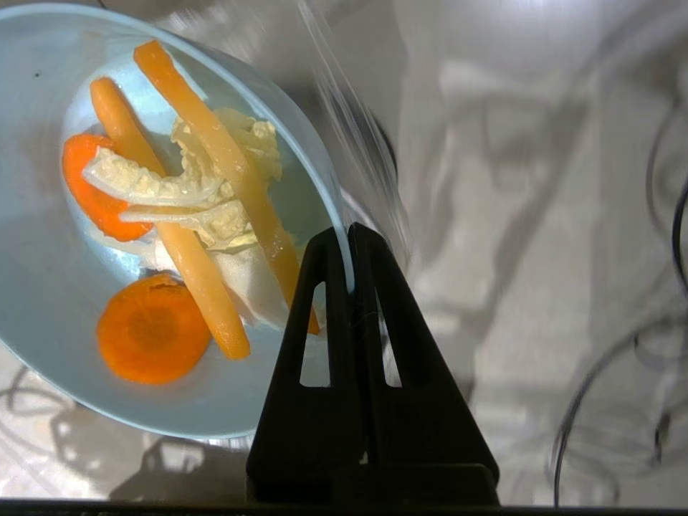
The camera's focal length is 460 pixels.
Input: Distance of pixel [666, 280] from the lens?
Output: 23 in.
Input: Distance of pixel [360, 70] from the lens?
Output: 20 in.
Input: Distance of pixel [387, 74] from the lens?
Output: 20 in.
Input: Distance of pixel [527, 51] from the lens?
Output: 20 in.
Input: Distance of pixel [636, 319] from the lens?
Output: 24 in.
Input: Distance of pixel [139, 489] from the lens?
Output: 30 in.
